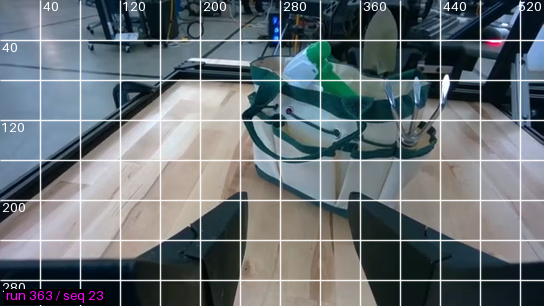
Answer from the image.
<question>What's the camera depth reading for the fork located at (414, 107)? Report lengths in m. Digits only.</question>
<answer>0.221</answer>
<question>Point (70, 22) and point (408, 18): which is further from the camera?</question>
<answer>point (70, 22)</answer>
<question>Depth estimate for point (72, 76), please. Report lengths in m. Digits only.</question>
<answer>3.049</answer>
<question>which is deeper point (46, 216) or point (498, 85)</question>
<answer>point (498, 85)</answer>
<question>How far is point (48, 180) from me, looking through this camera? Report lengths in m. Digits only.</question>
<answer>0.356</answer>
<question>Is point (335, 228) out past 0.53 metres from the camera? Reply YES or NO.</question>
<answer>NO</answer>
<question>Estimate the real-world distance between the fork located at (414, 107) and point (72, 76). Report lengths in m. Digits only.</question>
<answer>3.788</answer>
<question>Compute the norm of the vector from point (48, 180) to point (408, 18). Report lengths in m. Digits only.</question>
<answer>0.499</answer>
